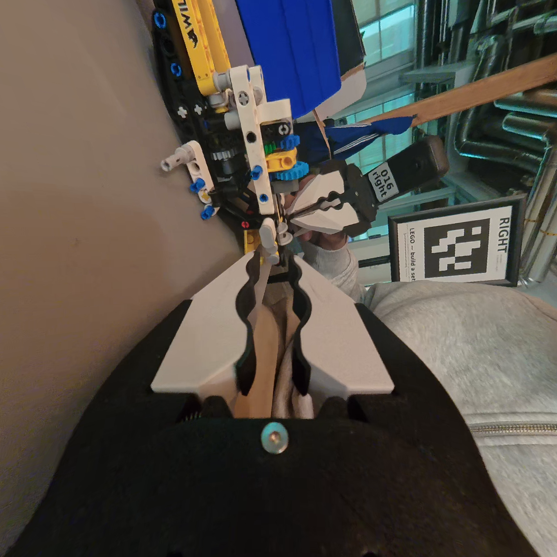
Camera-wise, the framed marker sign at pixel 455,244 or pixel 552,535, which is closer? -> Pixel 552,535.
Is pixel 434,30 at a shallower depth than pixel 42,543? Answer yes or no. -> No.
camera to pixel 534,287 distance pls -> 95.2 inches.
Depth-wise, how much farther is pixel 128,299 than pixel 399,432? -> 1.2 inches.
